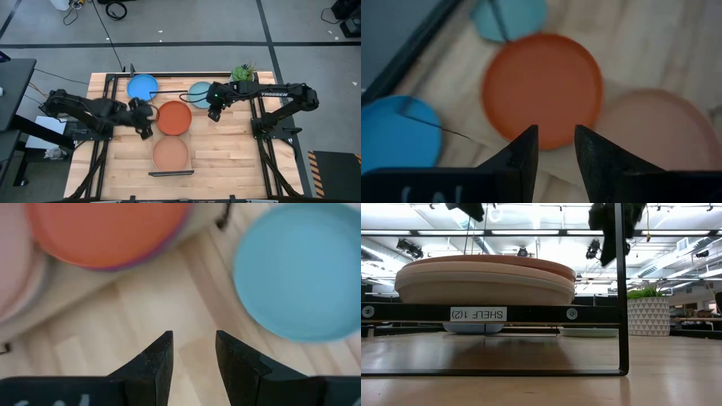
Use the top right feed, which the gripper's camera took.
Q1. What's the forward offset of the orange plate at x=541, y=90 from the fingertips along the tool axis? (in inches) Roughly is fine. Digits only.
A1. 8

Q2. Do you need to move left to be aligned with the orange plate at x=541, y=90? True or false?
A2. true

